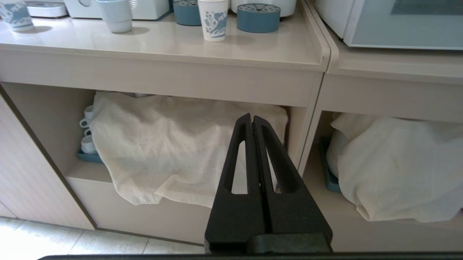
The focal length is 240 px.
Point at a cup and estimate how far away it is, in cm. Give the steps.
Pixel: (209, 17)
Endpoints: (201, 20), (226, 20)
Size in the image = 226 - 201 = 25 px
Real size ≈ 5.8 cm
Depth = focal length * real size / size in the image = 240 * 5.8 / 25 = 55.7 cm
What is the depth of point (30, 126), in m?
0.724
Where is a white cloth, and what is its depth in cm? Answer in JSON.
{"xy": [161, 134], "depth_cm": 80.0}
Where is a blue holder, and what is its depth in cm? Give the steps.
Pixel: (258, 15)
Endpoints: (237, 18), (279, 18)
Size in the image = 279 - 237 = 42 px
Real size ≈ 11.2 cm
Depth = focal length * real size / size in the image = 240 * 11.2 / 42 = 64.0 cm
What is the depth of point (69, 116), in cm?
86.3
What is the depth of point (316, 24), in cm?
59.9
